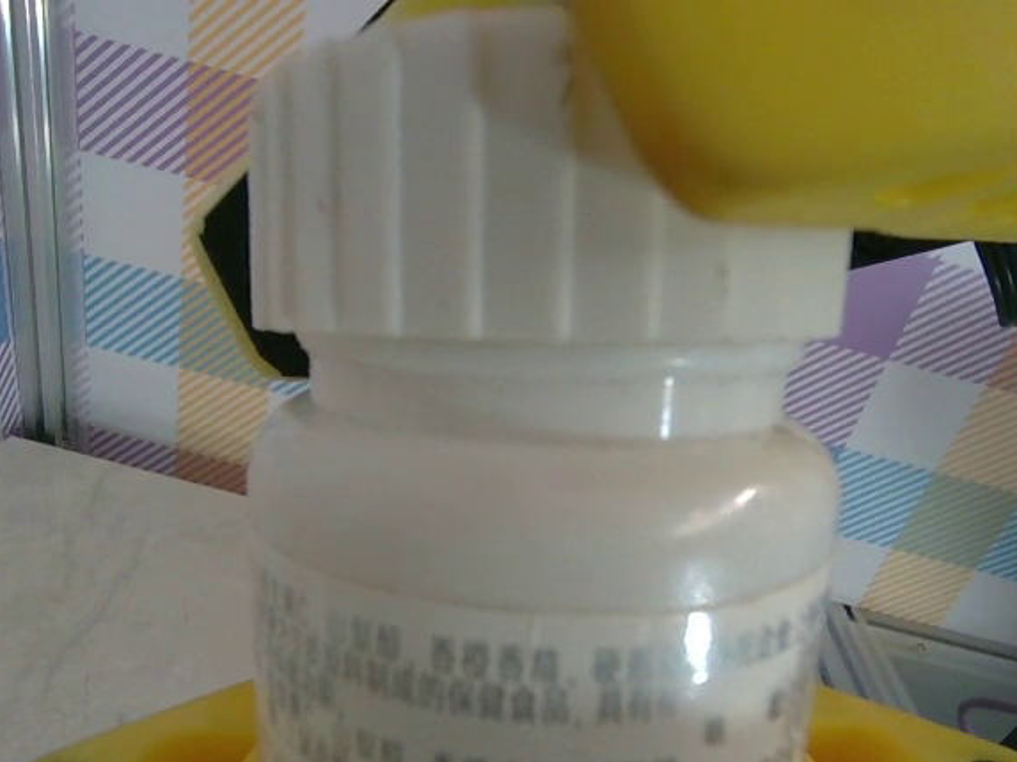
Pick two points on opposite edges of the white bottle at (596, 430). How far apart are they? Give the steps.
Physical size ≈ 4.4 cm
Endpoints: (265, 429), (799, 432)
Size in the image = √((799 − 265)² + (432 − 429)²) = 534 px
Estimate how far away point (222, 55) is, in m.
0.536
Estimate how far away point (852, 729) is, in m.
0.069
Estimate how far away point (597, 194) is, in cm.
4.5
